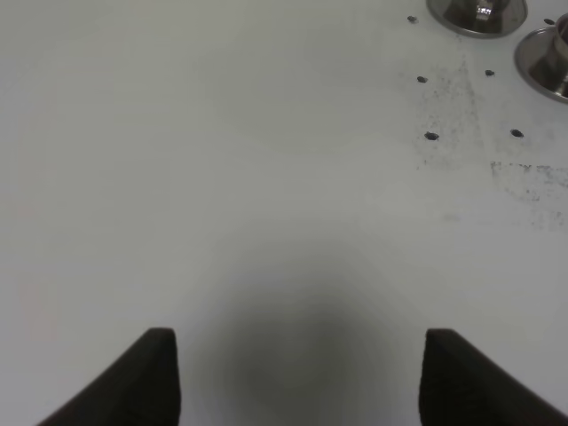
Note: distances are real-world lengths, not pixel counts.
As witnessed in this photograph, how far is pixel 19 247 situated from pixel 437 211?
28.1 cm

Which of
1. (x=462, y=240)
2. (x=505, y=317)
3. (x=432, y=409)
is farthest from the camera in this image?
(x=462, y=240)

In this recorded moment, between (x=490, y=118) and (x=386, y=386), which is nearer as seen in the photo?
(x=386, y=386)

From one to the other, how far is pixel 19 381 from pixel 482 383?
0.922 feet

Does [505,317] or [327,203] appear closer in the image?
[505,317]

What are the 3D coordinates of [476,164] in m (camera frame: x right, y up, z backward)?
(0.141, 0.039, -0.409)

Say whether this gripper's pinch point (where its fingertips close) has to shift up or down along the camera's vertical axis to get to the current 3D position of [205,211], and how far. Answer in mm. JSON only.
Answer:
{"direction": "up", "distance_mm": 33}

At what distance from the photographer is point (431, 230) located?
0.37 m

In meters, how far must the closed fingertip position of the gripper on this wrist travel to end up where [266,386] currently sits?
0.19

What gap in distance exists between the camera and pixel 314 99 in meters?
0.44

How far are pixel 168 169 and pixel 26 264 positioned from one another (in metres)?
0.11

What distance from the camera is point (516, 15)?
0.49m

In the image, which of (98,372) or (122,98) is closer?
(98,372)

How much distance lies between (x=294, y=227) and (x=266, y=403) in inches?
4.68

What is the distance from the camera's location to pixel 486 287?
0.35 m

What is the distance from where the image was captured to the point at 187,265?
1.138 ft

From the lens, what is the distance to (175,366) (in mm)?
116

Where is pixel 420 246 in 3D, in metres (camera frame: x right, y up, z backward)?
(0.089, -0.020, -0.364)

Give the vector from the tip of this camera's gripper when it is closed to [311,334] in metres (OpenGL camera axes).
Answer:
(0.010, -0.041, -0.200)

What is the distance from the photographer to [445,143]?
420 millimetres

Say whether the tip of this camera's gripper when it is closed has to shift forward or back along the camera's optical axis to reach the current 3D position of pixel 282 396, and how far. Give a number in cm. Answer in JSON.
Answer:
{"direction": "forward", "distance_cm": 17.8}

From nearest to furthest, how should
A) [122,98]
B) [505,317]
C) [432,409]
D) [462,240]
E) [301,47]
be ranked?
[432,409] → [505,317] → [462,240] → [122,98] → [301,47]

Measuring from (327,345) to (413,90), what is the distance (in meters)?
0.24

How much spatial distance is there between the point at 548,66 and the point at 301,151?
0.746ft

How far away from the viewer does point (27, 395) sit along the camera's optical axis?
296 mm

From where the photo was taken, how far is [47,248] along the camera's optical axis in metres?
0.35

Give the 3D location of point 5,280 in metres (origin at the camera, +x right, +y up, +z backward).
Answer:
(-0.174, -0.040, -0.334)
